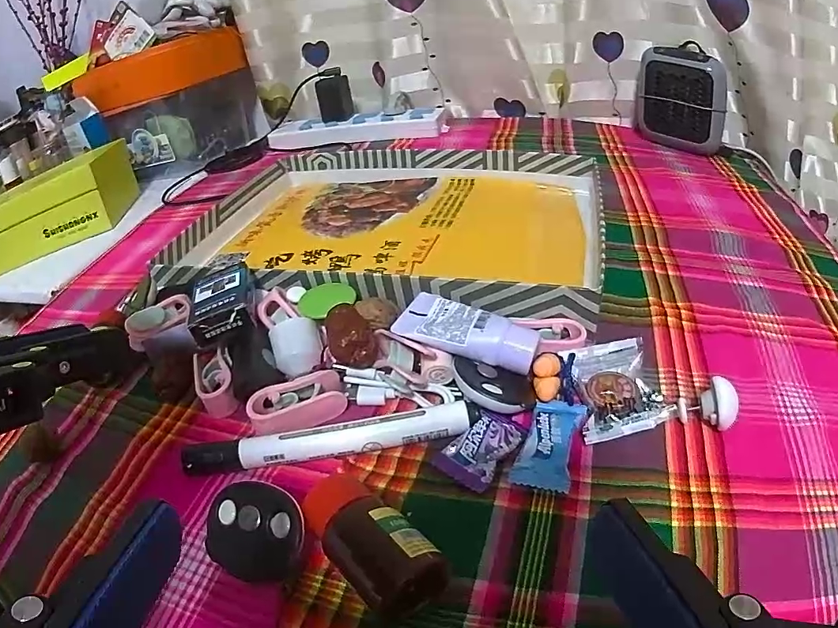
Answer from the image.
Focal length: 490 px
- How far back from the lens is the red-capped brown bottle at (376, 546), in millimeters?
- About 151 millimeters.
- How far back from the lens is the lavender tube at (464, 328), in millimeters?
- About 226 millimeters.
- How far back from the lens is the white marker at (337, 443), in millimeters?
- About 214 millimeters.
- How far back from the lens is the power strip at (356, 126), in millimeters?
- About 609 millimeters.
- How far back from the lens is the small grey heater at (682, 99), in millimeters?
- About 444 millimeters.
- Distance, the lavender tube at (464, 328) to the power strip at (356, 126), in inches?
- About 19.6 inches.
